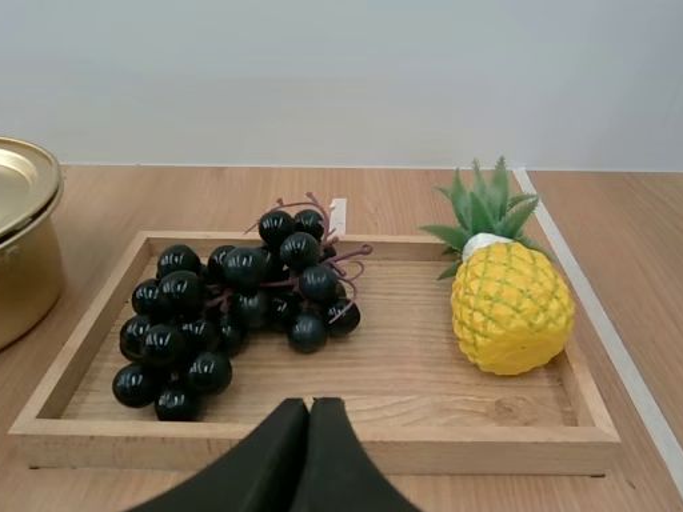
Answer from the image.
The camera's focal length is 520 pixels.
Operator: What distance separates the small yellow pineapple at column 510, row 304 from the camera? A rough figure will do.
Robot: 23 cm
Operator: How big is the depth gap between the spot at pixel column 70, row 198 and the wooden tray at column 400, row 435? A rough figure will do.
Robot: 22 cm
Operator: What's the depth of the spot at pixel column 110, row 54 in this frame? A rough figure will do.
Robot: 43 cm
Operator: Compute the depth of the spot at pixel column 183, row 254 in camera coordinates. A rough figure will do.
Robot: 26 cm
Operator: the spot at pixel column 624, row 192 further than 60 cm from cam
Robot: No
